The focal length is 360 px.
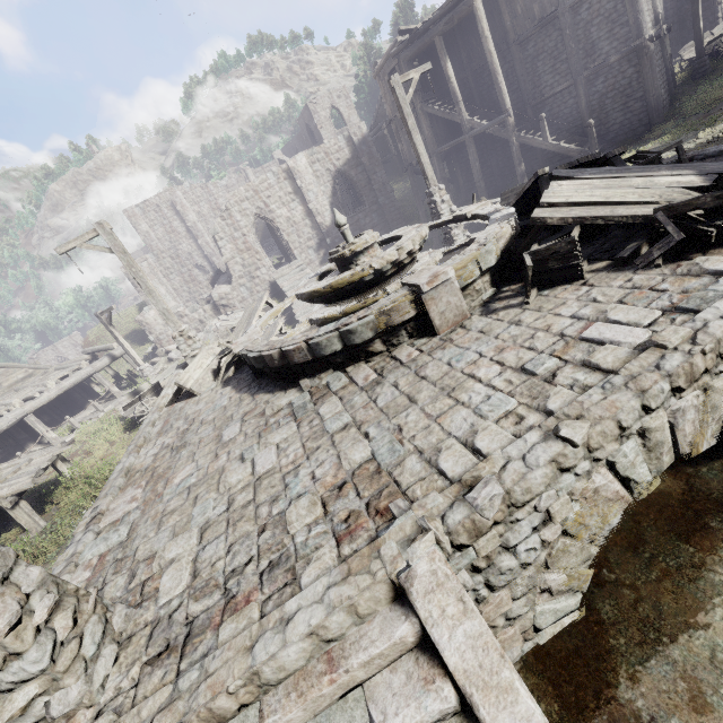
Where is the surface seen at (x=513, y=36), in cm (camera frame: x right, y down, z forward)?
(757, -1617, 1800)

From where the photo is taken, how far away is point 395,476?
318cm

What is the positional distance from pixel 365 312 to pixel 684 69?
94.3ft

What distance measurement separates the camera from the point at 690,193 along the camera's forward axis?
4.49m

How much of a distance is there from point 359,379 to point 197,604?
3.08 meters

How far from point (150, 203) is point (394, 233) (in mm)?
42168

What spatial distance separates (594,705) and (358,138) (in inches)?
1161

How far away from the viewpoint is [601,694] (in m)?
2.59

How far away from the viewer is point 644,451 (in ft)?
9.05

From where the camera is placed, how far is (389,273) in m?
6.61

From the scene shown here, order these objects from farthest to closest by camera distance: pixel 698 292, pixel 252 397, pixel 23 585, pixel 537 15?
pixel 537 15 → pixel 252 397 → pixel 698 292 → pixel 23 585

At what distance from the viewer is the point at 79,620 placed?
285cm

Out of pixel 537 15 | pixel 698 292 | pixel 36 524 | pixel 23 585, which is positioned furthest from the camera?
pixel 537 15

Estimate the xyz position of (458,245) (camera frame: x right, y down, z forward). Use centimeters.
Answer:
(189, -226, 707)

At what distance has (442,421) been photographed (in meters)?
3.53

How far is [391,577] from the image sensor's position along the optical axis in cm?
229

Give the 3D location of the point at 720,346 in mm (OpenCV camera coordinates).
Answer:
(2696, -115, 2717)

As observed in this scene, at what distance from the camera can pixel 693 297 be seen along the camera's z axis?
10.9ft

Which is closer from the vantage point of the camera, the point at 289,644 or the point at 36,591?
the point at 289,644

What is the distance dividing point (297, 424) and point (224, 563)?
1951 millimetres

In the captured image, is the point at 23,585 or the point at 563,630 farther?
the point at 563,630

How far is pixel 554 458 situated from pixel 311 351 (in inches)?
151

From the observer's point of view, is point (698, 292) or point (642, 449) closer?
point (642, 449)
